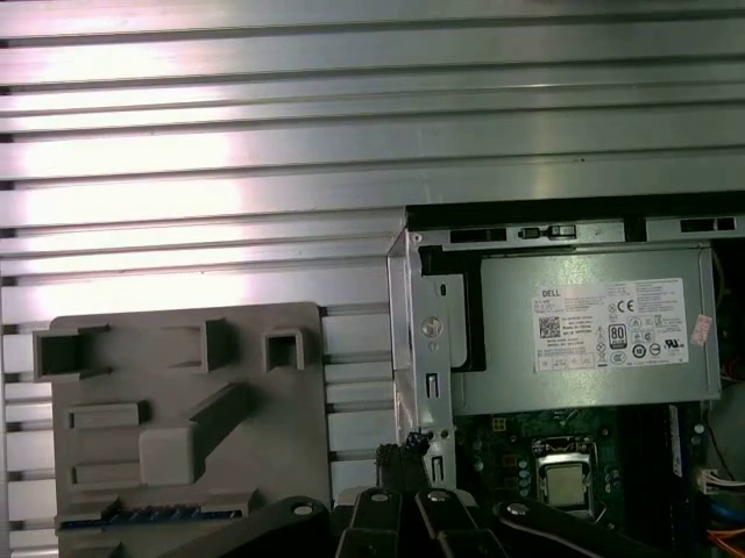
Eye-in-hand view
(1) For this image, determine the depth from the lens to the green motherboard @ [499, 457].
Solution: around 362 mm
